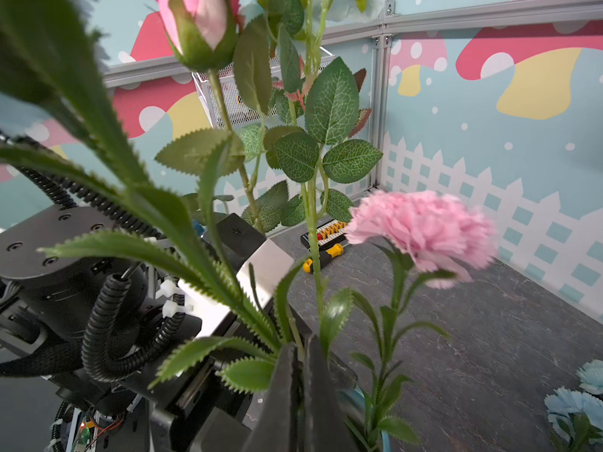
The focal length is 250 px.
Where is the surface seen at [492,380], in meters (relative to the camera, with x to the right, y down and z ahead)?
(0.290, 0.219, 0.398)

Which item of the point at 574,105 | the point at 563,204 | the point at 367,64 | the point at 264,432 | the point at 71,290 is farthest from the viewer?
the point at 367,64

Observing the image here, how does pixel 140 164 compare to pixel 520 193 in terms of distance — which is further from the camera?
pixel 520 193

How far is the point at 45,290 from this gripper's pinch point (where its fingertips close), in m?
0.141

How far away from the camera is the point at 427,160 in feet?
2.259

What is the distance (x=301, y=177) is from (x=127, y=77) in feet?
1.543

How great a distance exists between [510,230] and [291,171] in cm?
60.1

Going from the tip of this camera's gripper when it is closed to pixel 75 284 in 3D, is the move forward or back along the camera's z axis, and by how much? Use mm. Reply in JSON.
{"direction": "forward", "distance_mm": 40}

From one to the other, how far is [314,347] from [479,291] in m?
0.549

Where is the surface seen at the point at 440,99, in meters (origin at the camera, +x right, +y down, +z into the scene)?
(0.328, -0.280, 0.601)

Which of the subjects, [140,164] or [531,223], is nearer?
[140,164]

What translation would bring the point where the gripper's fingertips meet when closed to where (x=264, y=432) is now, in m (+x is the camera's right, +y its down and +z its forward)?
(-0.007, -0.001, -0.034)

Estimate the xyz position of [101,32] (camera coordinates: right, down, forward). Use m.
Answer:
(-0.347, -0.313, 0.420)

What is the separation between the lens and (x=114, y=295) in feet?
0.382

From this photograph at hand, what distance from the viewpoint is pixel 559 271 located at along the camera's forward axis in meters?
0.508

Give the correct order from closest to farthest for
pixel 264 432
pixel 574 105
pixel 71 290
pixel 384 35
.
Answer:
pixel 264 432
pixel 71 290
pixel 574 105
pixel 384 35

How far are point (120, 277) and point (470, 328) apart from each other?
1.758 ft

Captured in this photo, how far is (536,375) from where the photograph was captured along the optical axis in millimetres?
399

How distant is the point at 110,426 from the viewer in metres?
0.391

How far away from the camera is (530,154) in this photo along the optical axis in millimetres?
485

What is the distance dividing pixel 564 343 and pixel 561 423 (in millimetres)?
134

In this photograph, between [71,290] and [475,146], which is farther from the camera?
[475,146]

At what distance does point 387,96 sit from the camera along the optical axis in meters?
0.735

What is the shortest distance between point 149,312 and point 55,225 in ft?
0.245

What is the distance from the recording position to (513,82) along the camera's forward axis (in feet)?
1.542

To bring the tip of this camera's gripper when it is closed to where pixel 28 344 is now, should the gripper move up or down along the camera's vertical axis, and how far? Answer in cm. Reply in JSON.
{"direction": "down", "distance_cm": 2.2}

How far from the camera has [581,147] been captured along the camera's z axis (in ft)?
1.384
